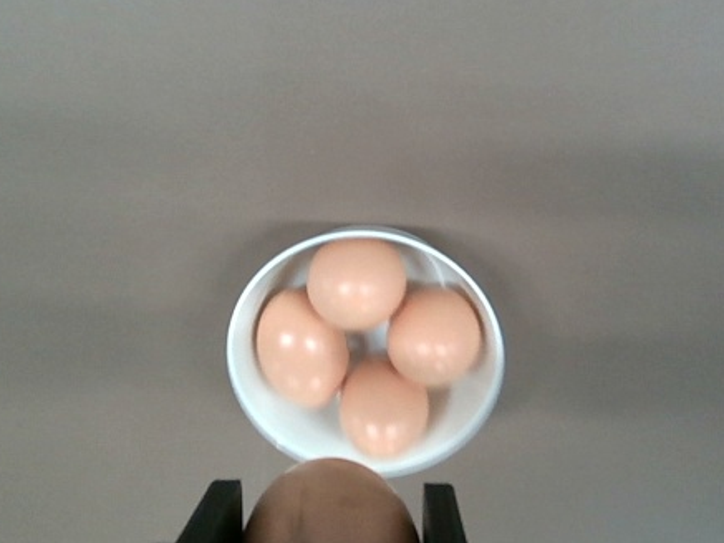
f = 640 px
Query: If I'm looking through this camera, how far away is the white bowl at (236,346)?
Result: 28.4 cm.
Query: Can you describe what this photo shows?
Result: A white bowl holding four brown eggs sits on a plain grey-brown surface, seen from above. At the bottom edge, another brown, rounded object that looks like an egg is between two dark gripper fingers.
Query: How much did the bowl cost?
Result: Can't tell from the photo.
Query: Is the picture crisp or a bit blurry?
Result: It is a bit soft and blurry.
